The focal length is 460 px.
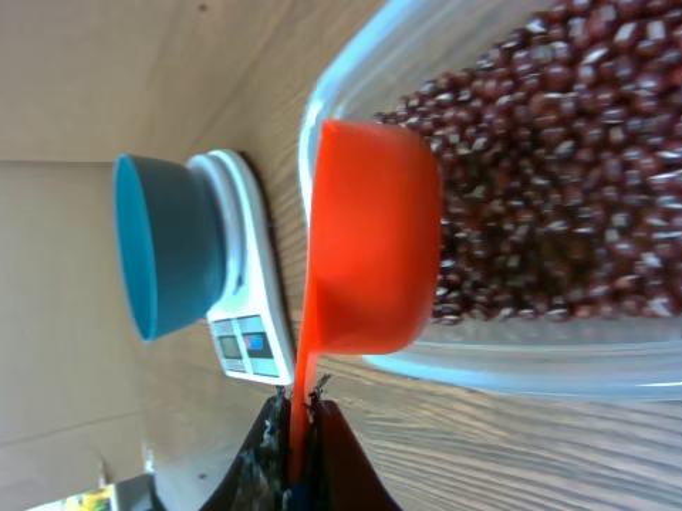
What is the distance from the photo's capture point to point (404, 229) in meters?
0.100

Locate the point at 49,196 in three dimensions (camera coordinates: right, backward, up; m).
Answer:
(-0.668, -1.010, 0.135)

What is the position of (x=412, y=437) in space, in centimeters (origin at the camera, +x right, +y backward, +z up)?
(4.1, -27.2, -10.6)

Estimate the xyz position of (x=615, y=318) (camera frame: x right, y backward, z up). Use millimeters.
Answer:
(75, -131, -17)

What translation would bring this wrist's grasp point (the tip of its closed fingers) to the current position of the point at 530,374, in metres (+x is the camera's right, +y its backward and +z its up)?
(0.055, -0.028, 0.004)

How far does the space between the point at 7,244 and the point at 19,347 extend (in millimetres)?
231

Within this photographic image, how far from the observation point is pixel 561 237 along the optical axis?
145mm

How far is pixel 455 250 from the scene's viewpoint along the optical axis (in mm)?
175

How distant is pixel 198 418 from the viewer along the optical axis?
66.3 cm

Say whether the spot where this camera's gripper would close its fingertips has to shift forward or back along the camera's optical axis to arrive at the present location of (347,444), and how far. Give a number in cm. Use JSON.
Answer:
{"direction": "back", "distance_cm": 2.3}

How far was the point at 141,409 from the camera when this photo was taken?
1.095 m

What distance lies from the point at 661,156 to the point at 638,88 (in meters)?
0.019

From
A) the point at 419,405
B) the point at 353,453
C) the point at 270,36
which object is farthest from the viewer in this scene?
the point at 270,36

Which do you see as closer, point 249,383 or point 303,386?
point 303,386

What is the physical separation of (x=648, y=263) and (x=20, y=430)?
4.073ft

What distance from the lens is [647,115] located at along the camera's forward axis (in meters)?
0.123

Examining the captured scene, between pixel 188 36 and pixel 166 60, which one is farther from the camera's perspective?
pixel 166 60

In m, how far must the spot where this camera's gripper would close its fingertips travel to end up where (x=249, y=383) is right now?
0.407

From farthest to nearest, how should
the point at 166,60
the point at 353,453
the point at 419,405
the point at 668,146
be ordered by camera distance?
the point at 166,60
the point at 419,405
the point at 668,146
the point at 353,453

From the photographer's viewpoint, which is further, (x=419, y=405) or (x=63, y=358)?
(x=63, y=358)

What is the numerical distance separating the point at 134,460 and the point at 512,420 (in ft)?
3.774

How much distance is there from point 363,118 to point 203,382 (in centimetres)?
52.7

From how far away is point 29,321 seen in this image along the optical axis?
1000 mm

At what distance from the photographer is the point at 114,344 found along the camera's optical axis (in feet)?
3.599

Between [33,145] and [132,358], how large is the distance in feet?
1.765

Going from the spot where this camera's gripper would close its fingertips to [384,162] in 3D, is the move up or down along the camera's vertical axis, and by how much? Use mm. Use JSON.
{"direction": "up", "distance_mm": 55}

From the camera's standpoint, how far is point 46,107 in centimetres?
72.9
